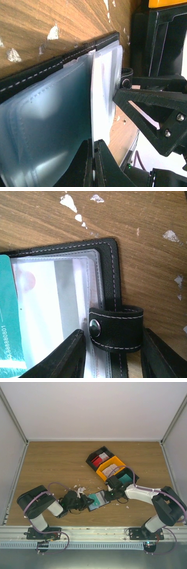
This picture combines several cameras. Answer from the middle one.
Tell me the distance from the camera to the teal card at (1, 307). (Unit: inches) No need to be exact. 4 in
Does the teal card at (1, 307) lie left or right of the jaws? left
